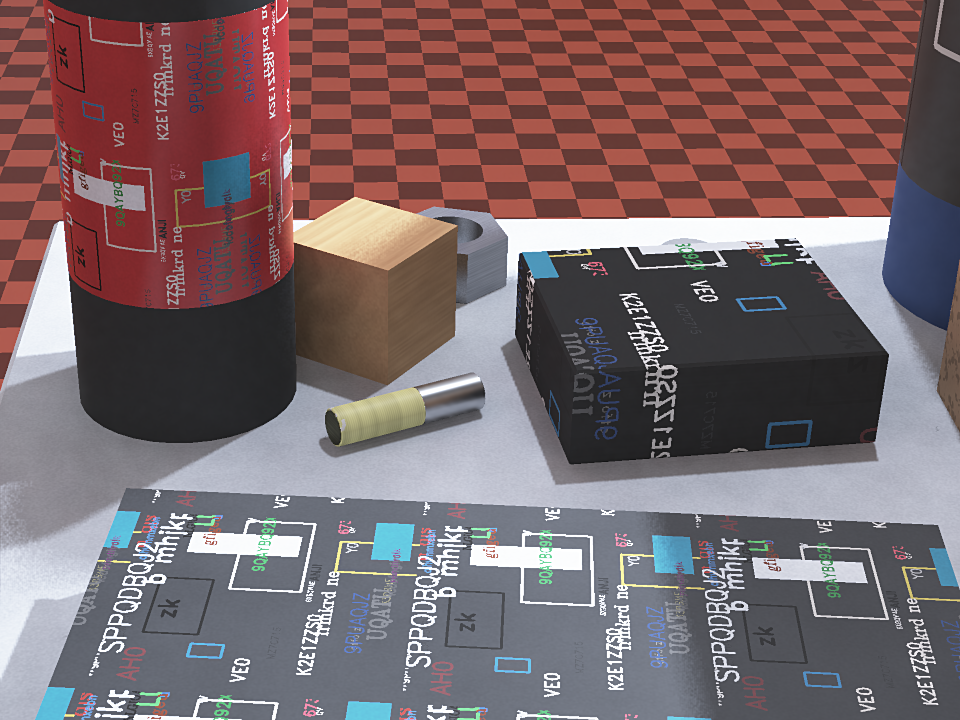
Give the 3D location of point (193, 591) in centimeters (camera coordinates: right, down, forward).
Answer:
(-6.0, 4.9, 37.1)

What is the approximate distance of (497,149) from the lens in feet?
7.41

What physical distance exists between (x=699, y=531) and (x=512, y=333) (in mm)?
145

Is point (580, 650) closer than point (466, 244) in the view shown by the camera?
Yes

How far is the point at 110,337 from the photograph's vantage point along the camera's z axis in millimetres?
456

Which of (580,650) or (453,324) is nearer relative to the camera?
(580,650)

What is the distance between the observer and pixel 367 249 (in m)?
0.49

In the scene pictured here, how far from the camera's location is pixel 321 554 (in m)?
0.38

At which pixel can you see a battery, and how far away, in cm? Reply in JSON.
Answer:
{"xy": [404, 409], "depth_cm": 47.0}

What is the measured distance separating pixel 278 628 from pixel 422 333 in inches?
6.33

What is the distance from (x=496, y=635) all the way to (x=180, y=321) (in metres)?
0.14

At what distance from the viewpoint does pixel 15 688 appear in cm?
37.8

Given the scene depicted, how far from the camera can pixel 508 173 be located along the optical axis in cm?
219.1

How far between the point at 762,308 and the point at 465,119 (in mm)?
1893

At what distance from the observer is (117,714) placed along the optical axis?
0.34 metres

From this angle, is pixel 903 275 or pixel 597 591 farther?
pixel 903 275

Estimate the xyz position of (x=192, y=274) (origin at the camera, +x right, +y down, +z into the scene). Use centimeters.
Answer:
(-7.2, -2.2, 44.4)

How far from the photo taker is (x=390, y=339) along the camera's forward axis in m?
0.49
